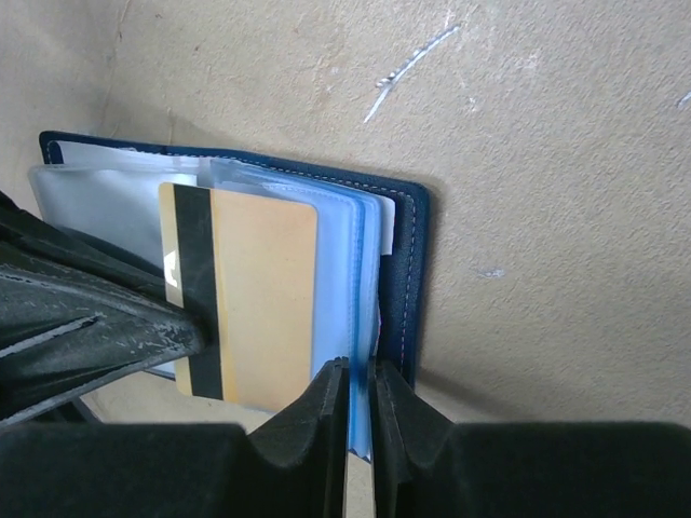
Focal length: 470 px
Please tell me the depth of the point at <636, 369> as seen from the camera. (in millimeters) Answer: 113
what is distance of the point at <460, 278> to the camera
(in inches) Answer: 5.2
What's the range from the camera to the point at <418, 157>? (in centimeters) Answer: 12.9
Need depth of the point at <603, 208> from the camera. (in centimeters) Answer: 10.7
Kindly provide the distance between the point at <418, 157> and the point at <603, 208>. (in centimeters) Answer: 4.9
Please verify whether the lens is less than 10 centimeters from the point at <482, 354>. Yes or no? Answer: no
